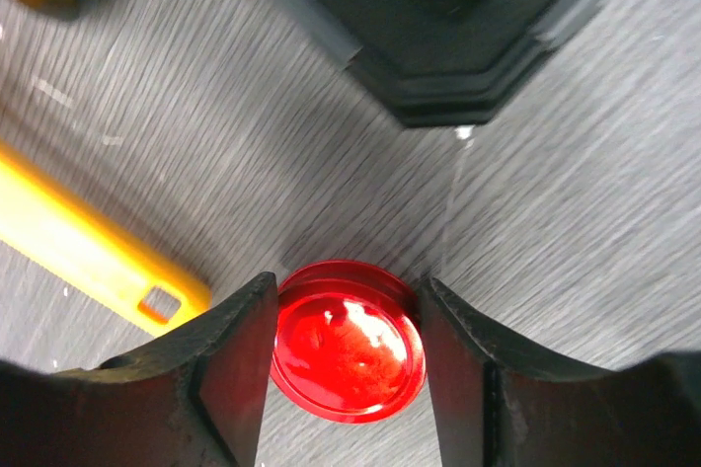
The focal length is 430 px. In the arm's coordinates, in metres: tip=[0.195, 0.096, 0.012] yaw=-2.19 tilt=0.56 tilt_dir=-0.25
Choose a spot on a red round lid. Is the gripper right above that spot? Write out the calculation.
Red round lid: at (349, 365)
Where the gripper would land: (348, 287)
Error right in the picture ≈ 0.003 m
Error up in the picture ≈ -0.025 m
Picture right, in the arm's axes = (cos(yaw), sin(yaw)) = (cos(-2.19), sin(-2.19)) = (-0.580, -0.814)
Picture up, in the arm's axes = (-sin(yaw), cos(yaw)) = (0.814, -0.580)
Move = error right · picture right + error up · picture up = 0.003 · (-0.580, -0.814) + (-0.025) · (0.814, -0.580) = (-0.022, 0.012) m
Goal = tip + move = (0.195, 0.096) + (-0.022, 0.012) = (0.173, 0.108) m
Length of the move = √((-0.022)² + 0.012²) = 0.025 m
Lined up (within 0.02 m)? 0.025 ≥ 0.02, so no
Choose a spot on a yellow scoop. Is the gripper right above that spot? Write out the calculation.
Yellow scoop: at (0, 191)
Where the gripper would land: (348, 287)
Error right in the picture ≈ -0.102 m
Error up in the picture ≈ 0.036 m
Picture right, in the arm's axes = (cos(yaw), sin(yaw)) = (cos(-2.19), sin(-2.19)) = (-0.580, -0.814)
Picture up, in the arm's axes = (-sin(yaw), cos(yaw)) = (0.814, -0.580)
Move = error right · picture right + error up · picture up = -0.102 · (-0.580, -0.814) + 0.036 · (0.814, -0.580) = (0.088, 0.062) m
Goal = tip + move = (0.195, 0.096) + (0.088, 0.062) = (0.283, 0.158) m
Length of the move = √(0.088² + 0.062²) = 0.108 m
Lined up (within 0.02 m)? 0.108 ≥ 0.02, so no
